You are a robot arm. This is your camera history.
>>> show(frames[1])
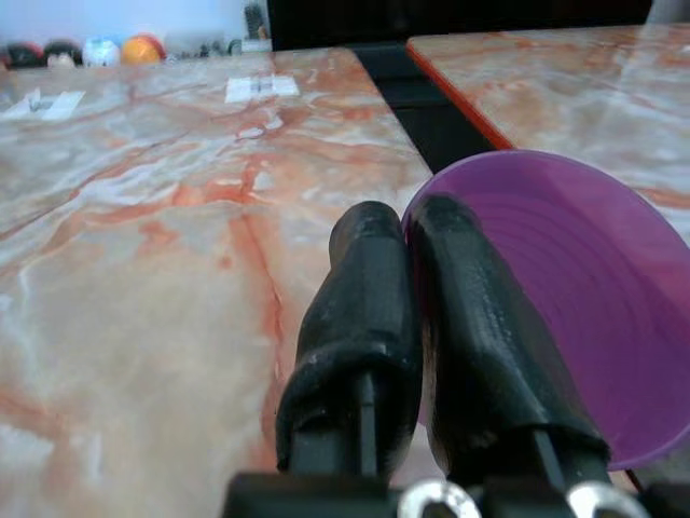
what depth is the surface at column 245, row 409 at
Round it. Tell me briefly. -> About 8 inches.
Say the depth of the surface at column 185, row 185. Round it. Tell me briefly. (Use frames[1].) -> The surface at column 185, row 185 sits about 16 inches away.
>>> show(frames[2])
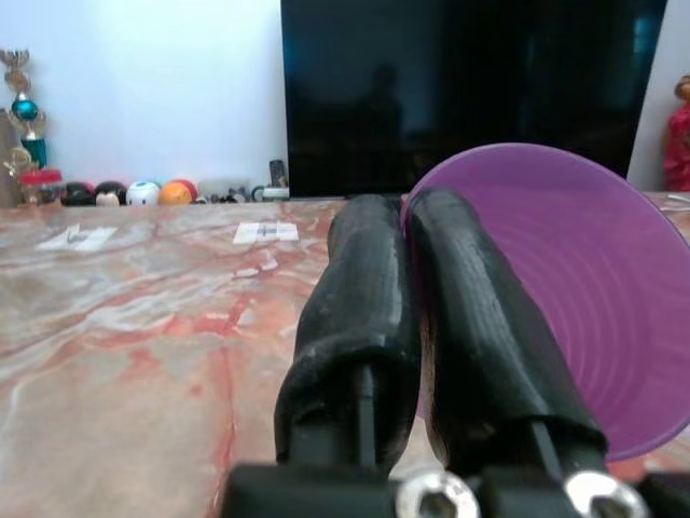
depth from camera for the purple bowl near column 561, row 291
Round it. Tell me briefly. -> Looks like 5 inches.
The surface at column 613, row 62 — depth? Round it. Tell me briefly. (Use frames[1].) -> 25 inches, roughly.
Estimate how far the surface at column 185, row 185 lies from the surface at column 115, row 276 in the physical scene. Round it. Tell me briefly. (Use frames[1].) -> 5 inches or so.
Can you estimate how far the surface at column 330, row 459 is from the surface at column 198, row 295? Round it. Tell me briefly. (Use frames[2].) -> approx 18 inches
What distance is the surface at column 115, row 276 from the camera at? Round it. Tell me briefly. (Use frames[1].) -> It's roughly 12 inches from the lens.
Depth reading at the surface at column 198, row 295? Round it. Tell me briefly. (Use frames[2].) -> Depth: 20 inches.
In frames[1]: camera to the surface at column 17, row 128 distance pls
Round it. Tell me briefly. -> 21 inches, roughly.
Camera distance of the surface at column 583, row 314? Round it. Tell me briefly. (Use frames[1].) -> 5 inches or so.
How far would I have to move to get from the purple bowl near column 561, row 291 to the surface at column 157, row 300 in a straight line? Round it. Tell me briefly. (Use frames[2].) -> The distance is about 18 inches.
